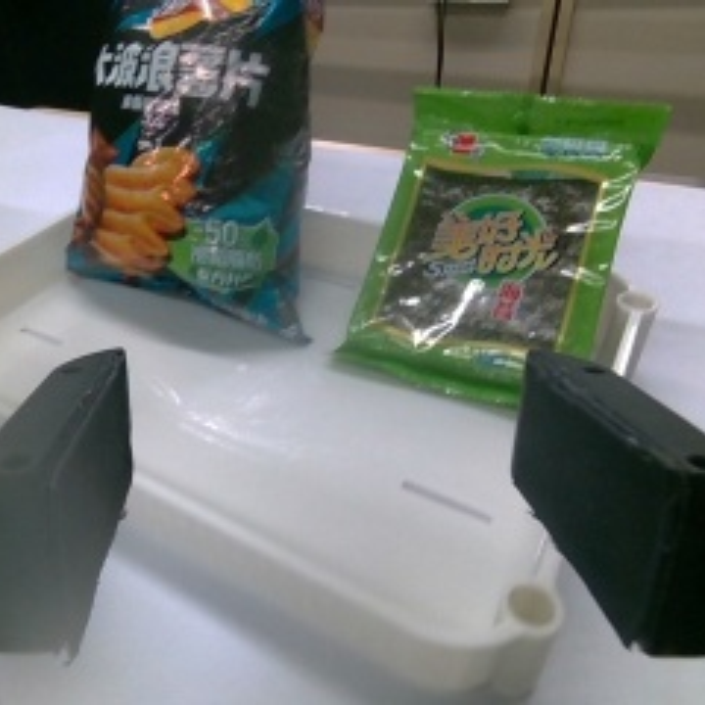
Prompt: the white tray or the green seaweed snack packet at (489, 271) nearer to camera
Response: white tray

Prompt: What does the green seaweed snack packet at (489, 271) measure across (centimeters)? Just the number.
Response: 10

